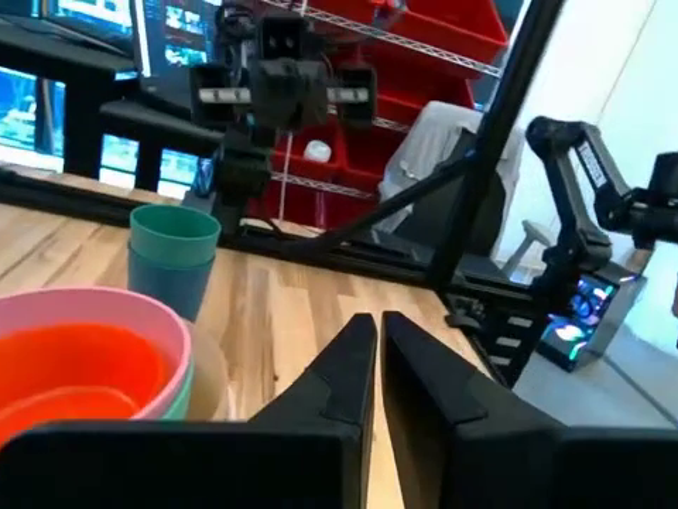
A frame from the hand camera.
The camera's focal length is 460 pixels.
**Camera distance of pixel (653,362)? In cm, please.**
279.3 cm

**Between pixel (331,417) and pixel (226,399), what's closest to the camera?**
pixel (331,417)

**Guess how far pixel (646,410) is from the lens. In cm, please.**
225.1 cm

